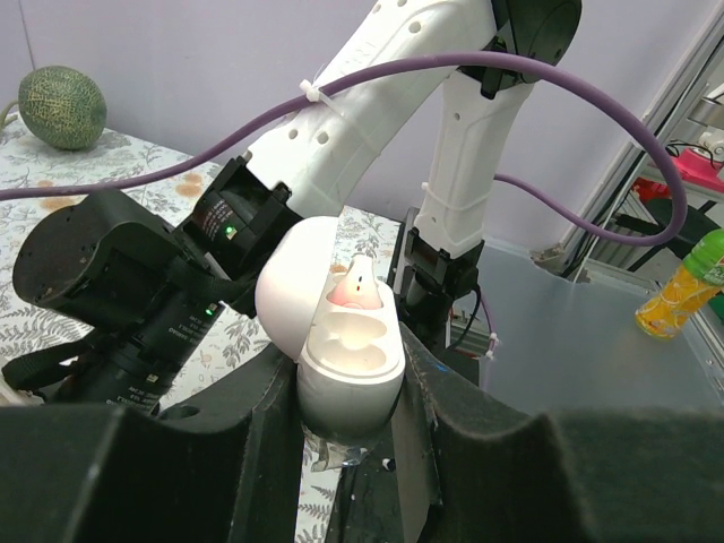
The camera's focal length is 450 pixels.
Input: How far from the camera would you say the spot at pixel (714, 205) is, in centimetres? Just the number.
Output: 169.8
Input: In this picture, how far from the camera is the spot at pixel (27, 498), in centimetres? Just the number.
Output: 3.4
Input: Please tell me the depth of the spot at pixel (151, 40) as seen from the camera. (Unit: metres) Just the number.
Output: 0.743
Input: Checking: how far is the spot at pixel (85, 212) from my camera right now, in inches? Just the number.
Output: 9.1
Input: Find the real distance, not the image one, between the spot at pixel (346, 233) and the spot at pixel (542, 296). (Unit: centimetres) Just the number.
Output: 33.9
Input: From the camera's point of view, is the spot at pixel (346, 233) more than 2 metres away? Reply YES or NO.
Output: NO
